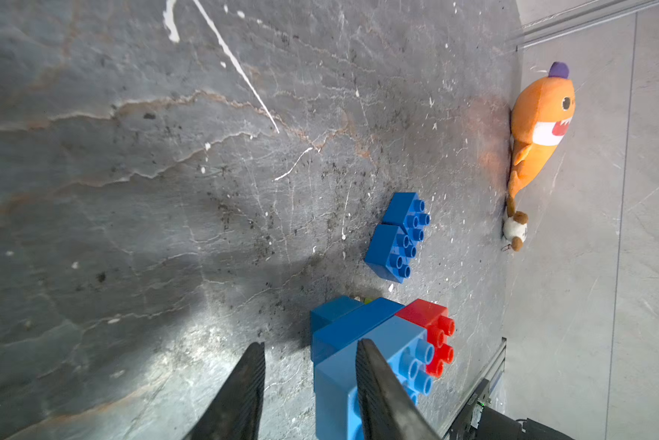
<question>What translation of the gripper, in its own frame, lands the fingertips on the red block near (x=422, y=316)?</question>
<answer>right: 2.6in, down: 1.1in, forward: 1.7in</answer>
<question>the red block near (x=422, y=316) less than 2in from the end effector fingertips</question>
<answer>no</answer>
